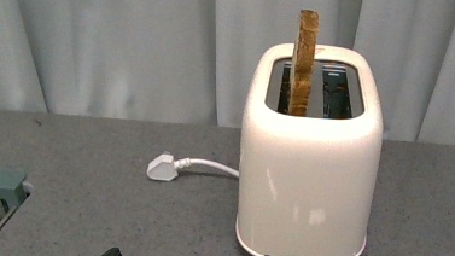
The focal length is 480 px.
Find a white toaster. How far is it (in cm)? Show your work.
Pixel: (308, 168)
Endpoints: (241, 152), (378, 163)
Apparent size = √((378 - 241)² + (163 - 152)²) = 137 px
Physical size ≈ 12.3 cm
Depth = focal length · physical size / apparent size = 480 · 12.3 / 137 = 43.1 cm
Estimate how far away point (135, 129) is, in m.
0.725
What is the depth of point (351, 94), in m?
0.469
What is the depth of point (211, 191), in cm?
59.7
